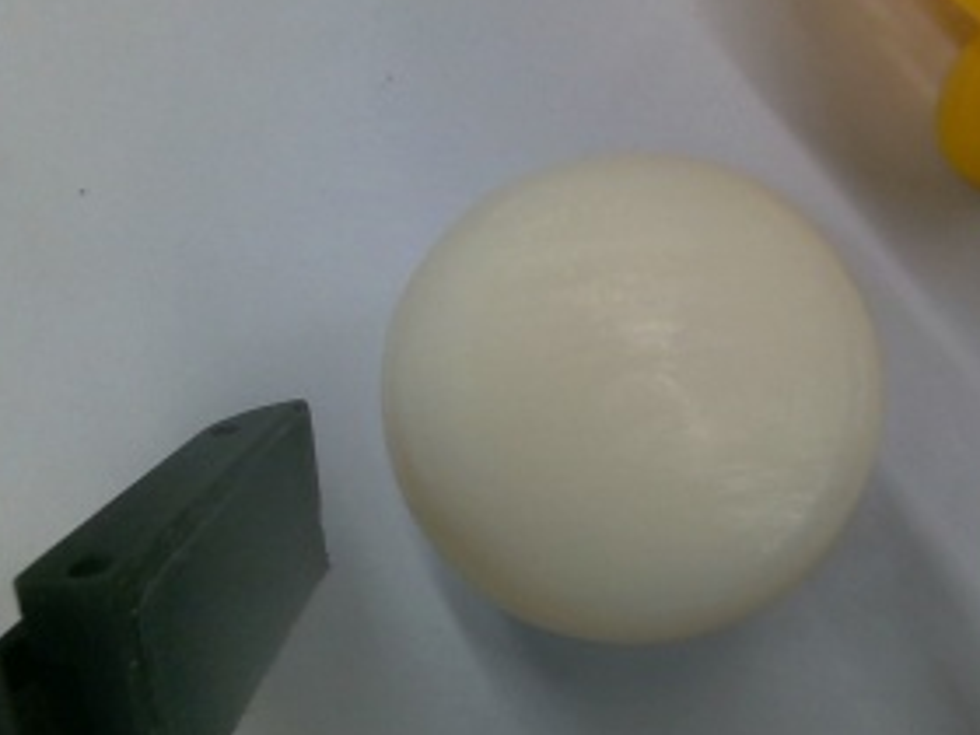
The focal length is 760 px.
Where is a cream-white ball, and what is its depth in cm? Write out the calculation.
Location: (635, 358)
Edges: (386, 400), (880, 400)
Apparent span = 880 − 386 = 494 px
Physical span ≈ 6.2 cm
Depth = focal length × physical span / apparent span = 760 × 6.2 / 494 = 9.5 cm
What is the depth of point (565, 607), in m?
0.091
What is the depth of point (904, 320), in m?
0.133
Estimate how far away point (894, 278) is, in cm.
13.6
